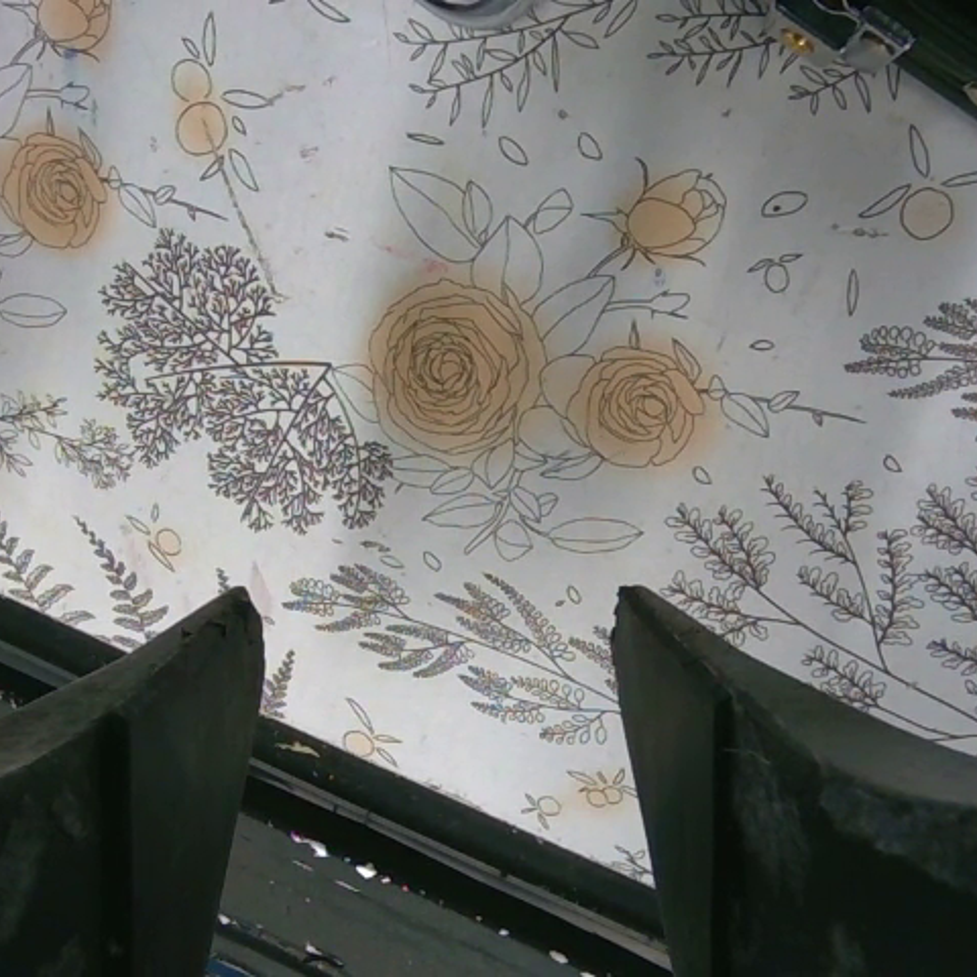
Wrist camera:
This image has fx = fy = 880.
[request] Give me the fingertip distance to the floral cloth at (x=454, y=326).
A) 1.5cm B) 7.2cm C) 4.3cm D) 2.6cm
[reply] B
